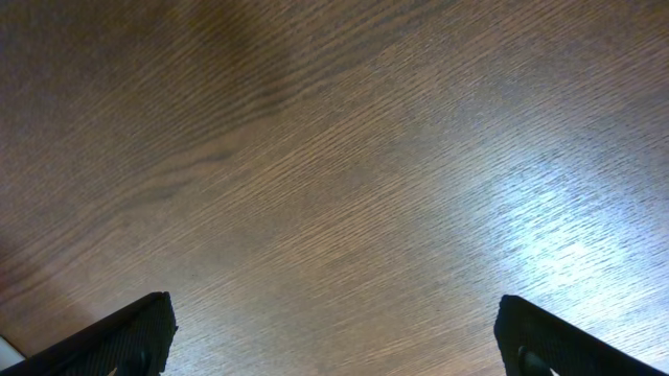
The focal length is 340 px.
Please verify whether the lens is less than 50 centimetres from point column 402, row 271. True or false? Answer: true
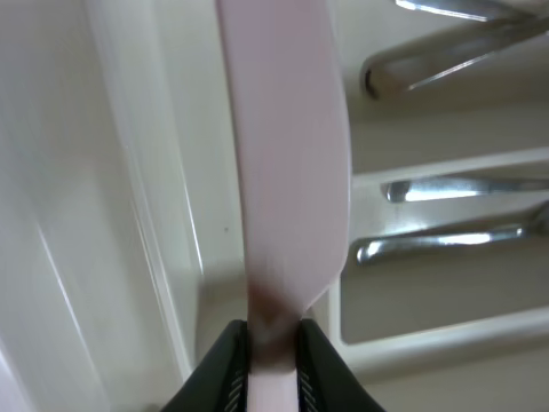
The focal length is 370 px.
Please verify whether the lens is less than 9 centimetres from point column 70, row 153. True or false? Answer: false
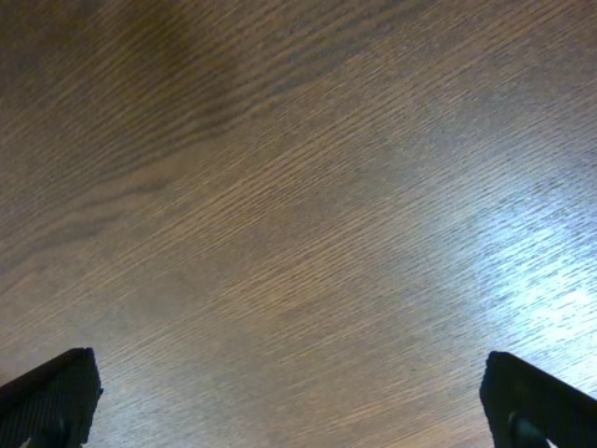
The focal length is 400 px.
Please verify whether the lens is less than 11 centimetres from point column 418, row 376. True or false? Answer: false
